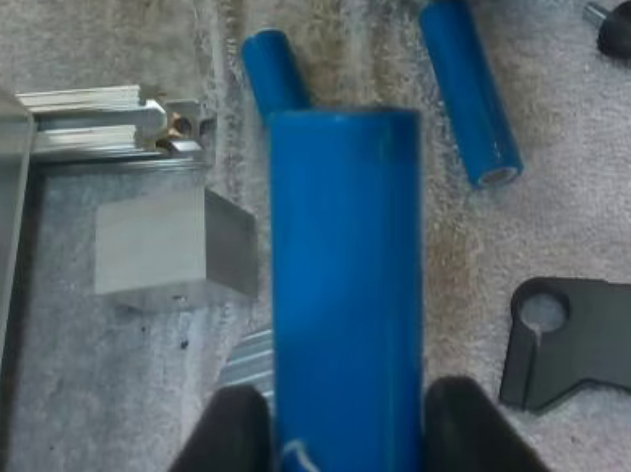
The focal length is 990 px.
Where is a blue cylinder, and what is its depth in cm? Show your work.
Pixel: (343, 169)
Opposite edges: (272, 320), (420, 317)
Apparent span = √((420 − 272)² + (320 − 317)²) = 148 px
Actual span ≈ 1.4 cm
Distance from the camera = focal length × actual span / apparent span = 990 × 1.4 / 148 = 9.4 cm
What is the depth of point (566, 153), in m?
0.322
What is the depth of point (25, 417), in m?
0.341
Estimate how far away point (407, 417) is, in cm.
9.5
